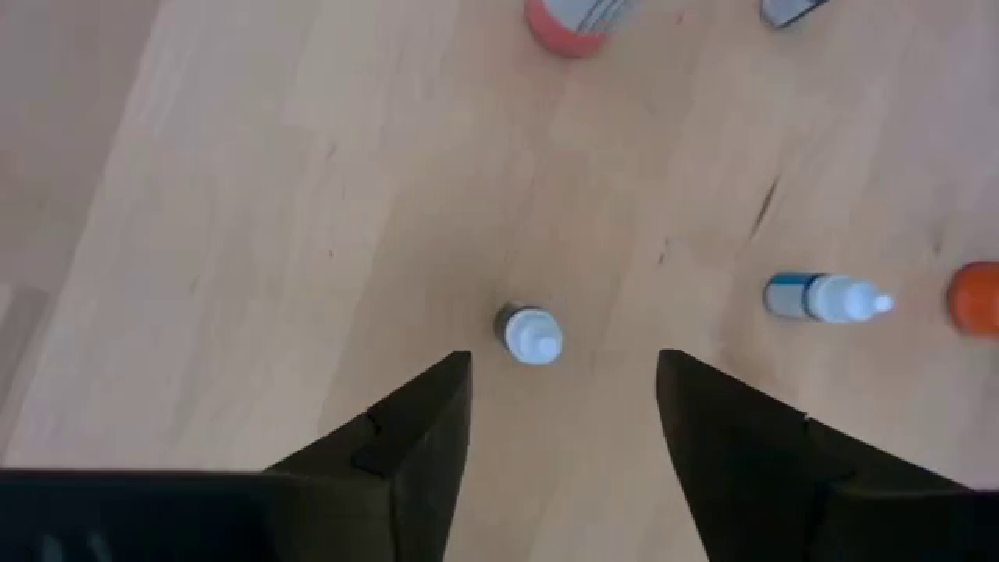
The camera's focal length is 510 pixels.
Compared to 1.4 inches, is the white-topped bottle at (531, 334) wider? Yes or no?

no

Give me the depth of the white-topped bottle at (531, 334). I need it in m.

~0.183 metres

